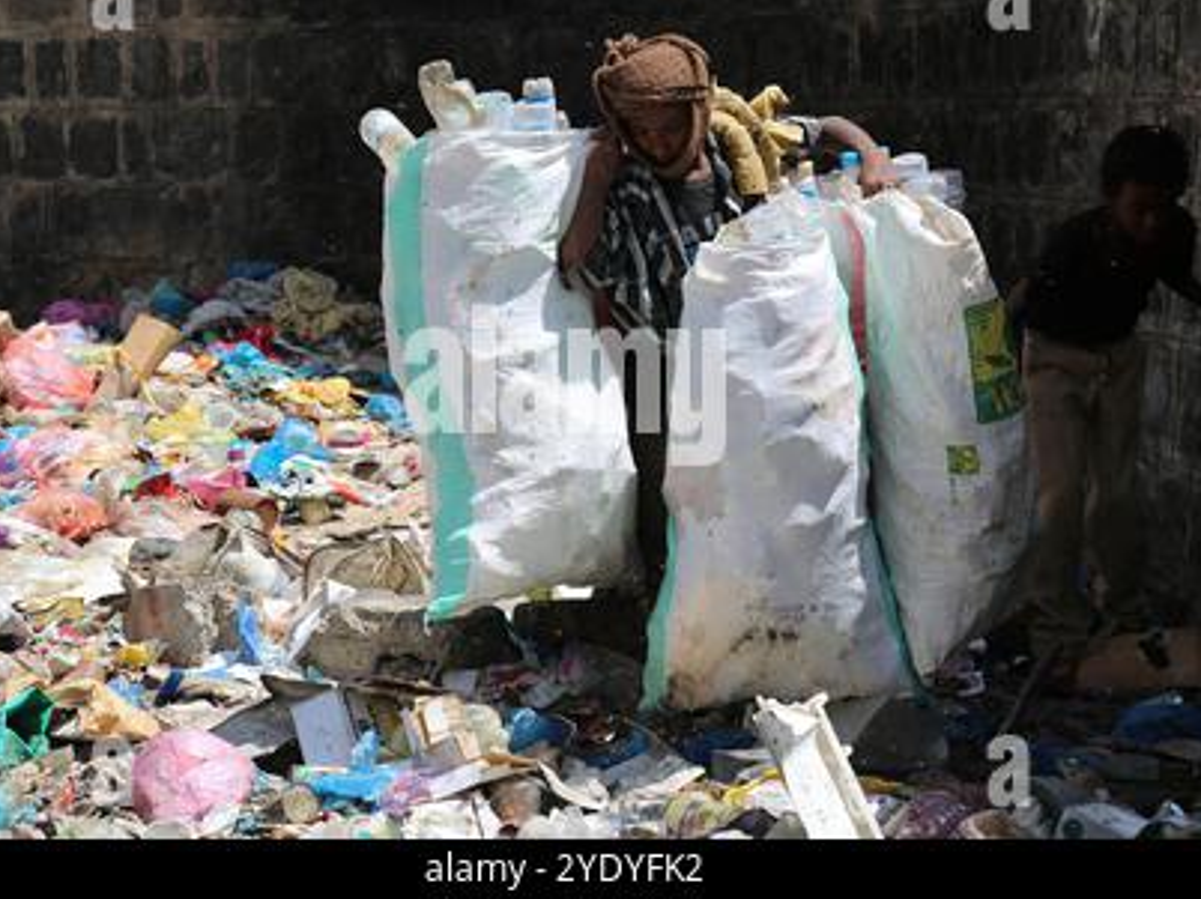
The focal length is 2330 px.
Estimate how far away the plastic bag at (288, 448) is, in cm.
823.8
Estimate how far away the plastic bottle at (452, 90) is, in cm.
519.1
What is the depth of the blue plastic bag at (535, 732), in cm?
502.7
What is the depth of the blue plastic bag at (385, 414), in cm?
906.2
